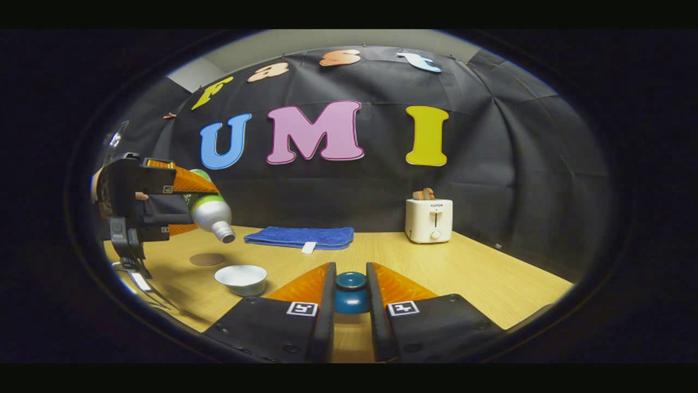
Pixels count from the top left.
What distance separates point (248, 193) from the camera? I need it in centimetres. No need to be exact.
Looks like 64 cm.
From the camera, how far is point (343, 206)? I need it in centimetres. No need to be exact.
I'd say 64 cm.
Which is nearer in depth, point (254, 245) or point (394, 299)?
Should be point (394, 299).
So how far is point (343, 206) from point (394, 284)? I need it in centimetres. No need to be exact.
My estimate is 54 cm.
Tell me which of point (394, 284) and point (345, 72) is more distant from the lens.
Point (345, 72).
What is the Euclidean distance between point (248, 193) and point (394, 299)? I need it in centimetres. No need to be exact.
They're about 72 cm apart.
